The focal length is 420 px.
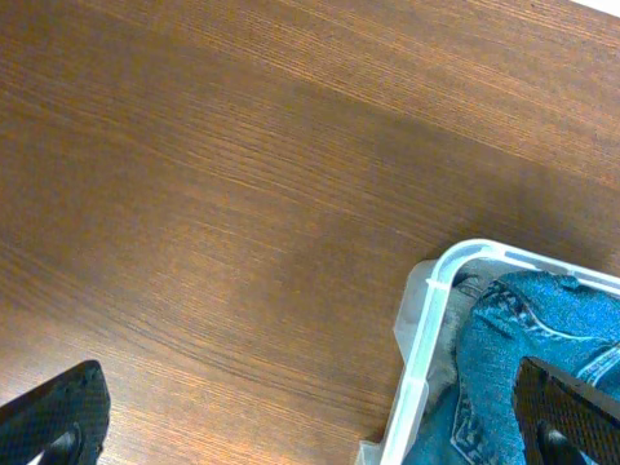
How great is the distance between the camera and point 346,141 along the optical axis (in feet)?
1.232

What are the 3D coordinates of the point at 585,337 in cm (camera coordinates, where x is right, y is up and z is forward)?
(16.3, -6.2, 24.4)

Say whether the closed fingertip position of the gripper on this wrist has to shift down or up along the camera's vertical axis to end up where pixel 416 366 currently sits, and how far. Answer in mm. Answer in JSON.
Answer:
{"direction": "down", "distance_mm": 43}

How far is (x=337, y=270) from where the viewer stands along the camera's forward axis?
0.375m

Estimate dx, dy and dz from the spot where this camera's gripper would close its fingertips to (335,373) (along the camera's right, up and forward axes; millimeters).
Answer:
(23, -92, 279)

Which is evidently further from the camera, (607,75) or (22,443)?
(607,75)

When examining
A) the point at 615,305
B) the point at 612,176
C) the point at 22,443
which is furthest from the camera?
the point at 612,176

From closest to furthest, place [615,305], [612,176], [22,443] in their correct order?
[22,443]
[615,305]
[612,176]

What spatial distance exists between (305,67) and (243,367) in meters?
0.274

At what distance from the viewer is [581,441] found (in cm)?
7.2

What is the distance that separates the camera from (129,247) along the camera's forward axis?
376 mm

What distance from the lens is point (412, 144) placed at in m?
0.375

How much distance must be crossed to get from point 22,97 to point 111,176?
0.109 m

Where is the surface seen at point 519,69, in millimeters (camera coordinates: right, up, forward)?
(190, 148, 375)

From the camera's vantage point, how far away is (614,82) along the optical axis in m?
0.374

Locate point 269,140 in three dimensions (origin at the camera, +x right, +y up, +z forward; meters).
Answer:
(-0.036, 0.083, 0.376)

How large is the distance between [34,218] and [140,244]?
0.099 m

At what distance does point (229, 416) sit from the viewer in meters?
0.374

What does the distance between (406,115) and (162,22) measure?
0.236 metres

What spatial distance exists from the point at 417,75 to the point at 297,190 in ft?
0.491

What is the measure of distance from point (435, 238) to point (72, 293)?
1.080 feet

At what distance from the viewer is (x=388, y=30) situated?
376 millimetres

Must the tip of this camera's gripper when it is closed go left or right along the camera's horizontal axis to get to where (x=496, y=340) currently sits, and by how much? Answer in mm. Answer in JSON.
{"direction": "right", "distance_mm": 113}

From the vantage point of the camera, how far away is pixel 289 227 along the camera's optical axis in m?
0.375

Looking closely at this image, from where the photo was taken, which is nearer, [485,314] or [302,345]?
[485,314]

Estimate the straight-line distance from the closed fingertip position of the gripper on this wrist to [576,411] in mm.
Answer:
52
